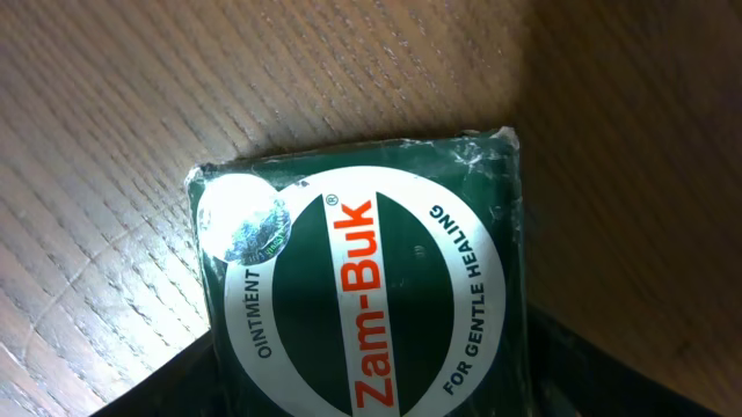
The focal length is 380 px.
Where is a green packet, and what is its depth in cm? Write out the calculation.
Location: (359, 238)
Edge pixels: (204, 289), (522, 271)
Size in the image = √((522 − 204)² + (289 − 271)²) = 319 px
Real size ≈ 6.0 cm
Distance from the camera = focal length × real size ÷ size in the image = 380 × 6.0 ÷ 319 = 7.1 cm
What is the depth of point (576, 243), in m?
0.095
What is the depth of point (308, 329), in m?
0.071
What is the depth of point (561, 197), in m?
0.094
